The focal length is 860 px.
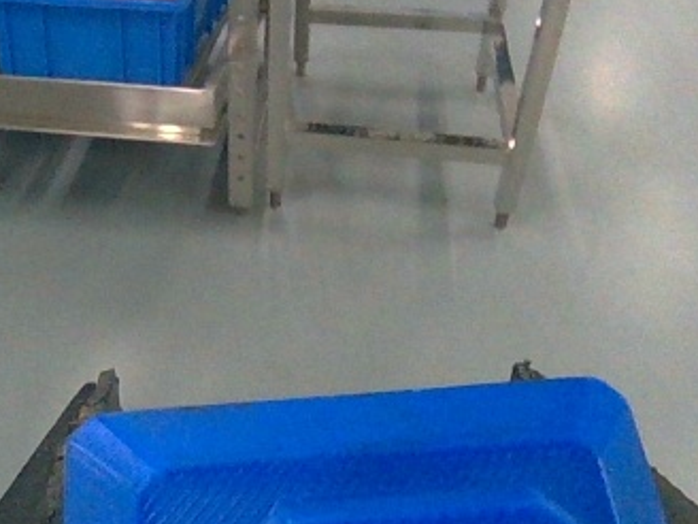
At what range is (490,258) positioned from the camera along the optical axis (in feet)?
5.667

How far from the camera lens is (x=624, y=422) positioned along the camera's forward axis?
0.253 ft

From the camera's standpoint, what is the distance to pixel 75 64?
1.428m

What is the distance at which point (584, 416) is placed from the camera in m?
0.073

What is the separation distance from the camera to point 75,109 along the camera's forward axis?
1.458 metres

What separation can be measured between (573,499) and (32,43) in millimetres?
1500

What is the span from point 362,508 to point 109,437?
0.020 meters

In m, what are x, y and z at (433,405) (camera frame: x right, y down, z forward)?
(0.007, 0.012, 0.072)

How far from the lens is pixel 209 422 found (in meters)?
0.067

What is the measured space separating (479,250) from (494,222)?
10.2 centimetres

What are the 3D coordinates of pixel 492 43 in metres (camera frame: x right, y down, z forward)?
(0.332, -0.512, 2.053)

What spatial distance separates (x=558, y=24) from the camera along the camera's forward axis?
1.496 metres

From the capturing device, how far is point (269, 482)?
6.5cm

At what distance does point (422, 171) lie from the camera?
1.943 m

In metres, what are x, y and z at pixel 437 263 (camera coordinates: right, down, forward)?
(0.167, 0.001, 1.708)
